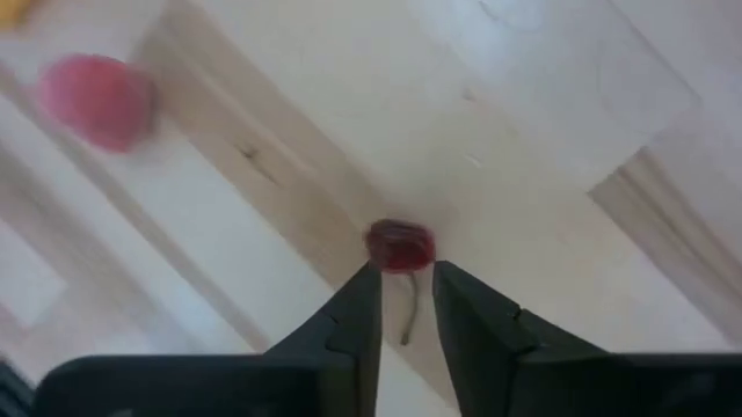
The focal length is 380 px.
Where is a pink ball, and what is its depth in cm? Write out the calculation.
Location: (94, 94)
Opposite edges: (76, 133), (117, 62)
Size in pixels = √((117 - 76)² + (133 - 62)²) = 82 px
True size ≈ 2.7 cm
Distance = focal length · true size / size in pixels = 380 · 2.7 / 82 = 12.5 cm
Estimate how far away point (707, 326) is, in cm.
12.8
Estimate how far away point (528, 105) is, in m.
0.12
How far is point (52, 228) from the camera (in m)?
0.16
